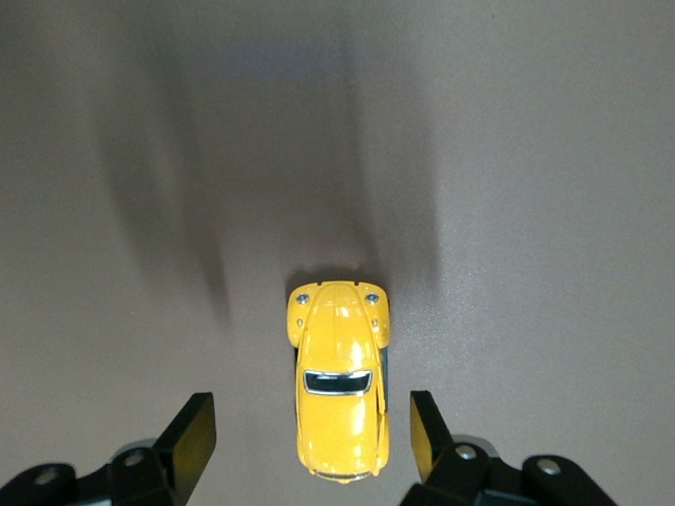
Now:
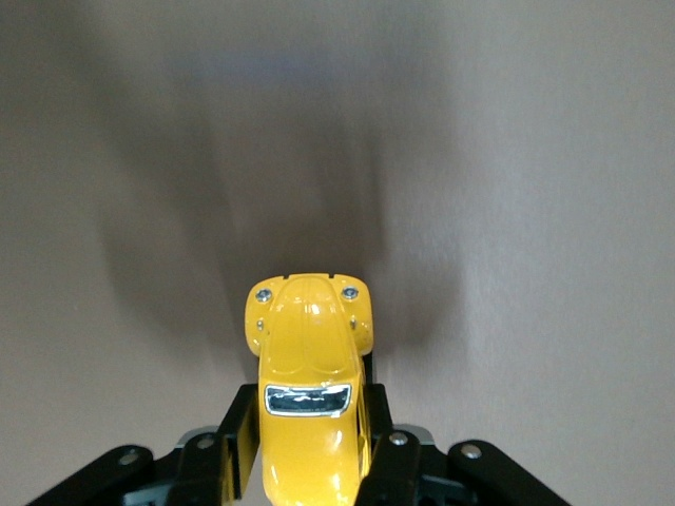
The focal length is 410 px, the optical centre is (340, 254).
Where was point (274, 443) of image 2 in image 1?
moved
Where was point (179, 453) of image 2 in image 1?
on the gripper
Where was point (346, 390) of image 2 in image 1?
moved
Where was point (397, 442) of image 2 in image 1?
on the gripper
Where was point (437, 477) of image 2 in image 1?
on the gripper
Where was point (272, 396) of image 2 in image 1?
moved
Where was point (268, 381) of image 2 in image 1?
moved
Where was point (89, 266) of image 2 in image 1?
out of view
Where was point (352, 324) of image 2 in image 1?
moved
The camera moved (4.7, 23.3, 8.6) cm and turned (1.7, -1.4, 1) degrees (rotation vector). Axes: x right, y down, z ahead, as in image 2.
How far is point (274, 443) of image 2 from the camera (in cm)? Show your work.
In image 1: it moved, so can't triangulate
Depth by eye ≈ 13.5 cm
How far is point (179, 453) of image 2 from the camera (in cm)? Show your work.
In image 1: it moves with the camera, so can't triangulate
Depth by eye ≈ 11.8 cm
